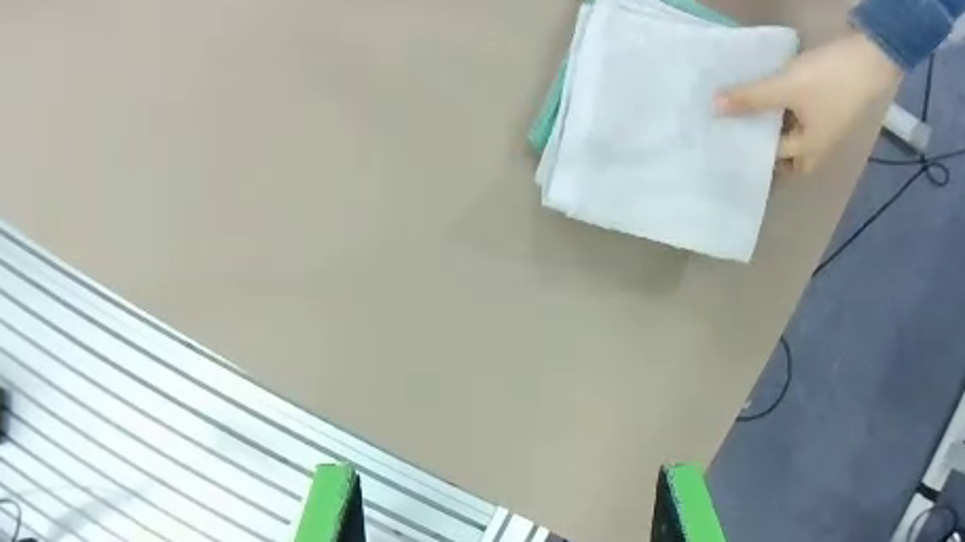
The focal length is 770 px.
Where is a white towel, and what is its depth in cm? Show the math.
Pixel: (642, 159)
Edges: (565, 81), (778, 138)
Size in pixels = sqrt((778 - 565)^2 + (138 - 81)^2) = 220 px
Physical size: about 16.7 cm
Depth = focal length * physical size / size in pixels = 770 * 16.7 / 220 = 58.5 cm
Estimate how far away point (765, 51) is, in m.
0.553
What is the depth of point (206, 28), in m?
0.585
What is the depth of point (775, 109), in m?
0.532
